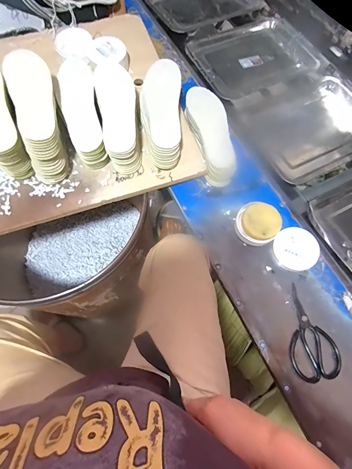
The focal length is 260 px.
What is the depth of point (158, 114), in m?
0.584
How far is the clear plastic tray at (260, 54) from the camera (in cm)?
79.8
